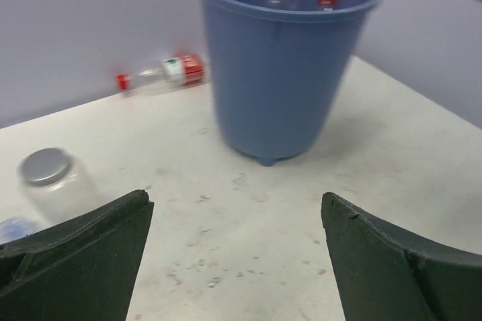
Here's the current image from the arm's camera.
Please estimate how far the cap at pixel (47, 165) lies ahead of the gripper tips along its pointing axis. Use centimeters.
~12.9 centimeters

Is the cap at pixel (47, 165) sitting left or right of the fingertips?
left

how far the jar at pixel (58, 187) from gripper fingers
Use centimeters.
~28.7 centimeters

